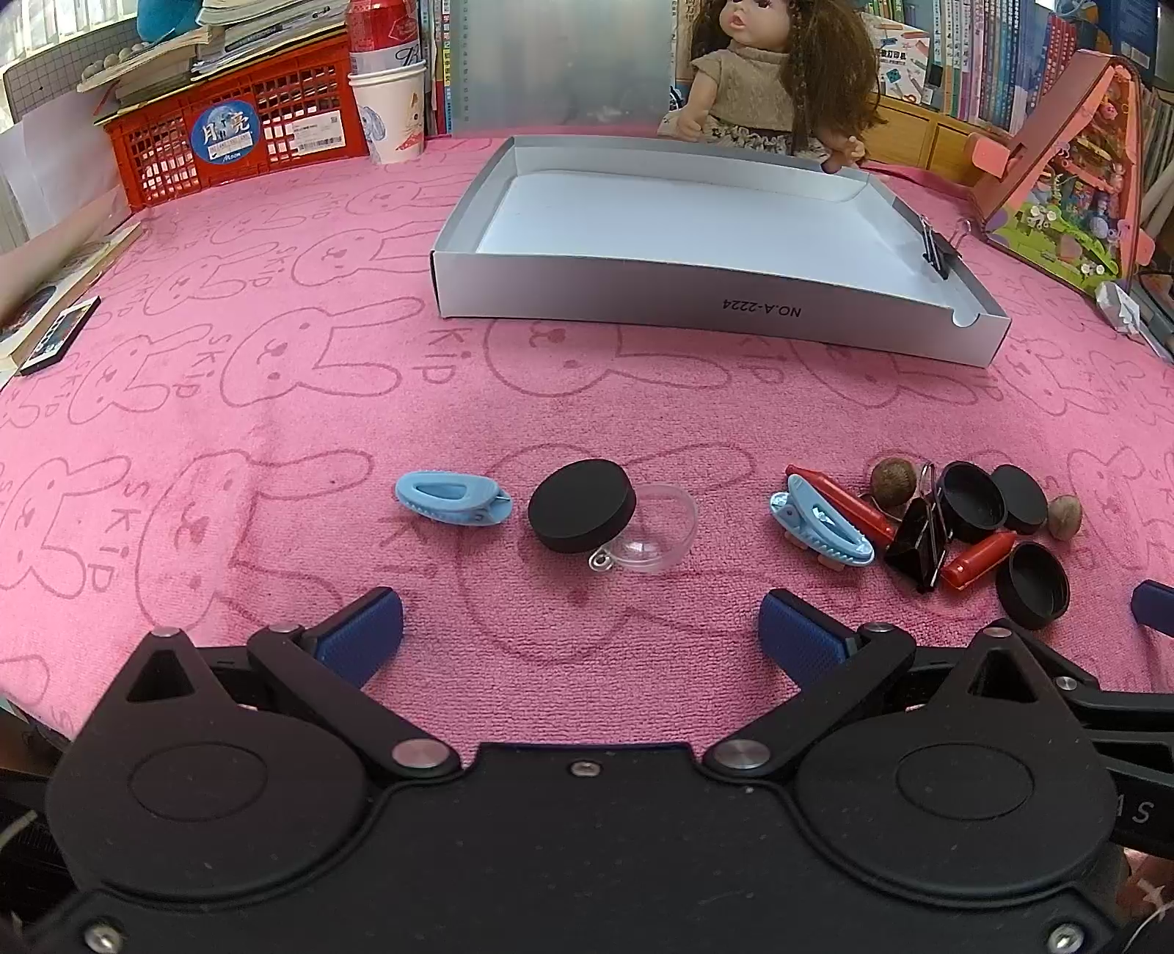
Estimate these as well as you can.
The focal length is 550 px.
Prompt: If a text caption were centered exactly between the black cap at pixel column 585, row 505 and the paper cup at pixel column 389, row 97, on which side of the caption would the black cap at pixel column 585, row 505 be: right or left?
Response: Right.

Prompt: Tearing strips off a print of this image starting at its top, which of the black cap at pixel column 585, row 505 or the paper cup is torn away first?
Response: The paper cup.

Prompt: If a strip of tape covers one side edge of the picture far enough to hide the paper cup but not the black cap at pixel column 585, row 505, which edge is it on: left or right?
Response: Left.

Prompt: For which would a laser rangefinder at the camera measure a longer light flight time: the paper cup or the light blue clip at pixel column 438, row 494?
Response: The paper cup.

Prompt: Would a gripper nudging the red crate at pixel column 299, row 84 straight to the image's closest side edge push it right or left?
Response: Left.

